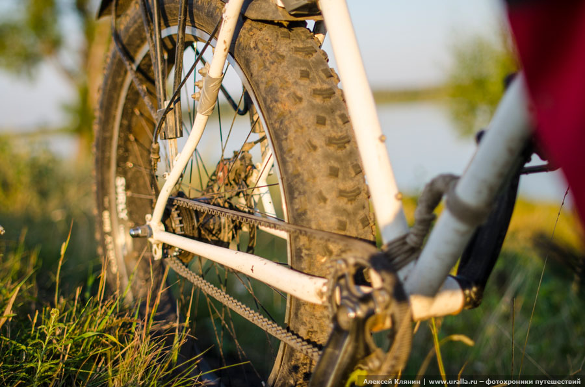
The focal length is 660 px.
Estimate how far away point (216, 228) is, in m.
1.206
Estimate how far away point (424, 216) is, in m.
0.826
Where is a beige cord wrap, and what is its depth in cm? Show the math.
Pixel: (421, 222)
Opposite edges: (394, 267), (447, 174)
Size in the image = √((447 − 394)² + (267 − 174)²) = 107 px
Physical size ≈ 13.4 cm
Distance = focal length × physical size / size in the image = 660 × 13.4 / 107 = 82.7 cm
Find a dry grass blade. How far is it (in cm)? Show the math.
Pixel: (539, 286)
Opposite edges: (518, 375), (567, 187)
Size in the image = √((567 − 518)² + (375 − 187)²) = 194 px
Physical size ≈ 29.3 cm
Distance = focal length × physical size / size in the image = 660 × 29.3 / 194 = 99.7 cm
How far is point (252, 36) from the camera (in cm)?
97.5
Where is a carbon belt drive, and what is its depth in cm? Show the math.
Pixel: (259, 317)
Opposite edges: (169, 202), (409, 341)
Size in the image = √((409 − 169)² + (341 − 202)²) = 277 px
Physical size ≈ 40.7 cm
Distance = focal length × physical size / size in the image = 660 × 40.7 / 277 = 97.0 cm
